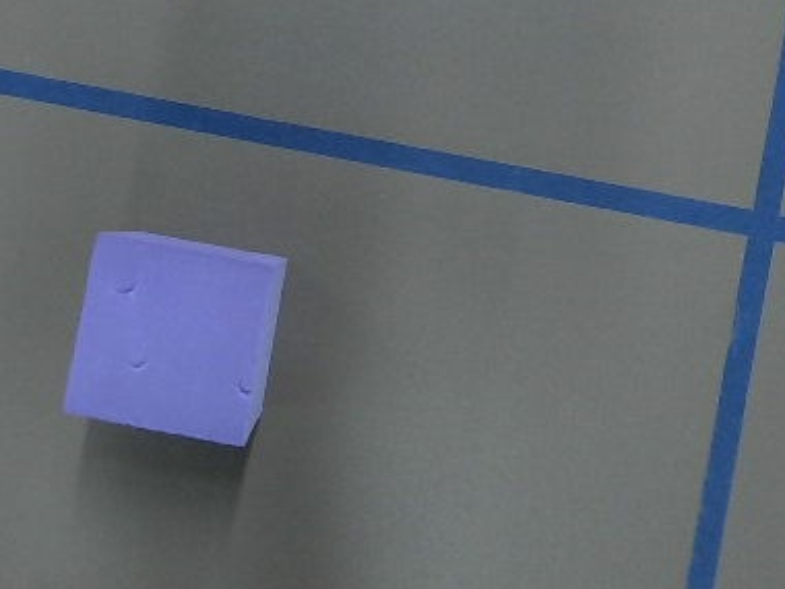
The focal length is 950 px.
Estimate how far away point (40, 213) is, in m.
0.379
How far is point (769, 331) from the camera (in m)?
0.359
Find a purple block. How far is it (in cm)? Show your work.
Position in the image: (176, 335)
Opposite edges: (81, 318), (268, 353)
Size in pixels = sqrt((268 - 81)^2 + (353 - 318)^2) = 190 px
Real size ≈ 6.3 cm
Depth = focal length * real size / size in pixels = 950 * 6.3 / 190 = 31.5 cm
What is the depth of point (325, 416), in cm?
36.7
